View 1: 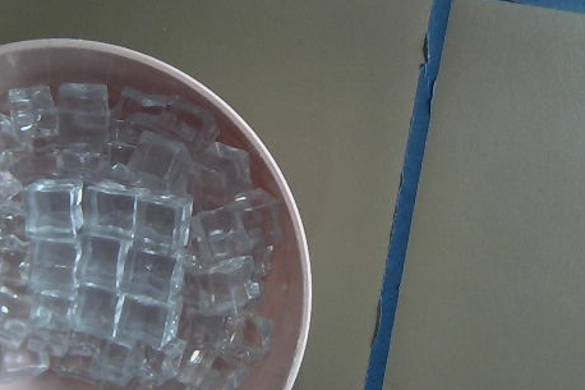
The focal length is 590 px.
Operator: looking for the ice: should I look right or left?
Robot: Left.
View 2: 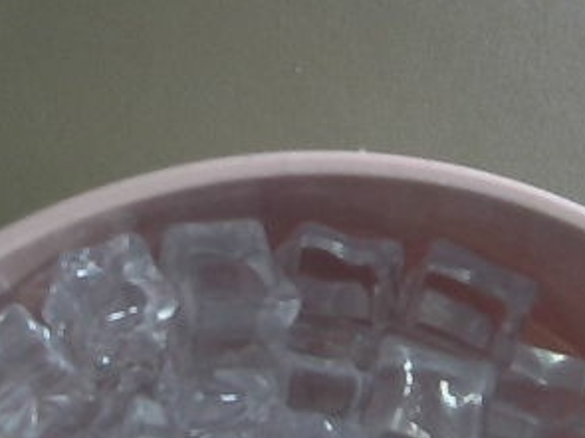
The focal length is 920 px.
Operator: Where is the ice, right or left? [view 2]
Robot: Right.
